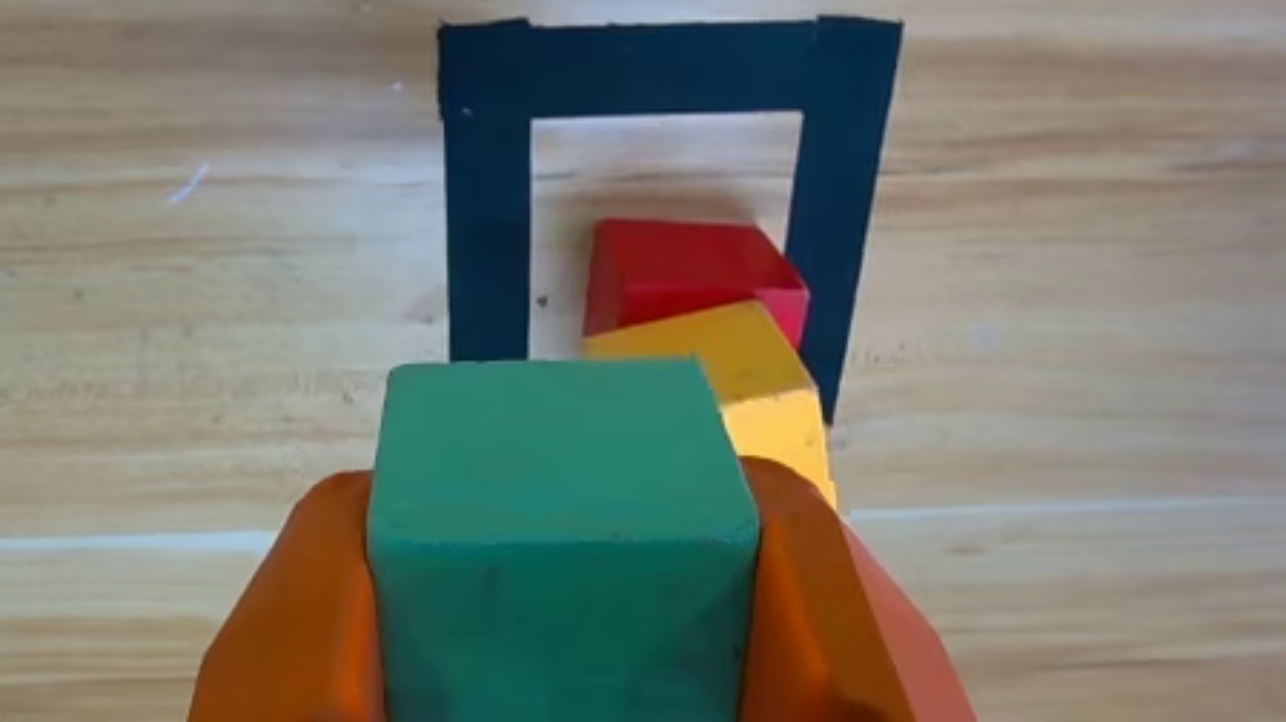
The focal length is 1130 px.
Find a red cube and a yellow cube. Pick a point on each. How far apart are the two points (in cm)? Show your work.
Red cube: pixel (660, 270), depth ≈ 24.0 cm
Yellow cube: pixel (766, 393), depth ≈ 20.1 cm
Offset in the image plane ≈ 3.1 cm
Depth offset = 24.0 - 20.1 = 3.9 cm
Total distance = √(offset in the image plane² + depth offset²) = √(3.1² + 3.9²) = 5.0 cm
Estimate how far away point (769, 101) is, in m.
0.255
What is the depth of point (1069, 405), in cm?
30.0
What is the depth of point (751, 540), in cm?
11.6
